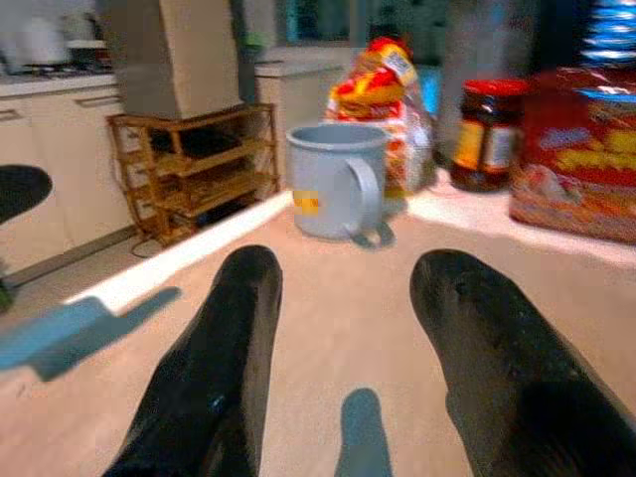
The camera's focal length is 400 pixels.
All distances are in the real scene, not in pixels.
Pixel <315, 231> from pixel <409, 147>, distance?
0.136 m
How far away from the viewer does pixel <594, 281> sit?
0.260 m
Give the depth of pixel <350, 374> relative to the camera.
0.193 m
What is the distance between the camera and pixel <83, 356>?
0.207 m
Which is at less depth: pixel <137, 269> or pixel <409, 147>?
pixel <137, 269>
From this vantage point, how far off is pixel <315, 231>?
0.319 m
